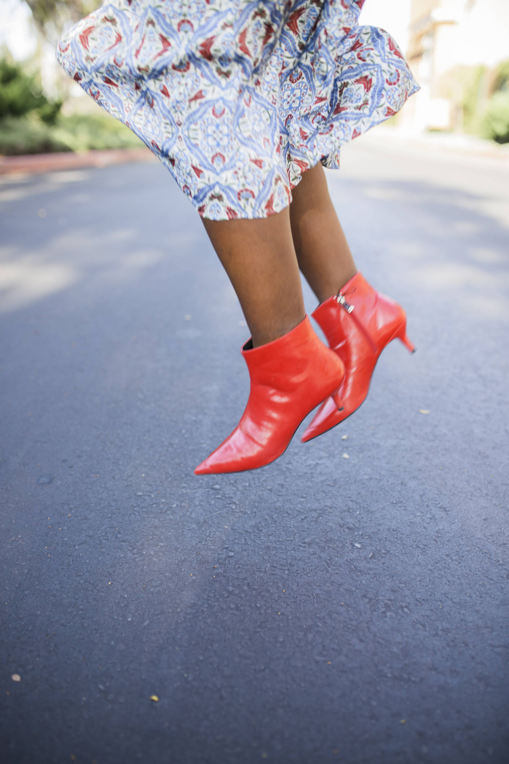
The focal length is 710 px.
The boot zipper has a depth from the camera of 0.826 metres.
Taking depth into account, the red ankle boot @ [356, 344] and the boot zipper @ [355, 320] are 0.029 metres apart.
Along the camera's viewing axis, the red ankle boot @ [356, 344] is 0.834 metres out.
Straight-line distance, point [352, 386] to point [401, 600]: 0.256 metres.
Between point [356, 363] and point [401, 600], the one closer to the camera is point [401, 600].
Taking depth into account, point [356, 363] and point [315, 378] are 0.097 metres apart.
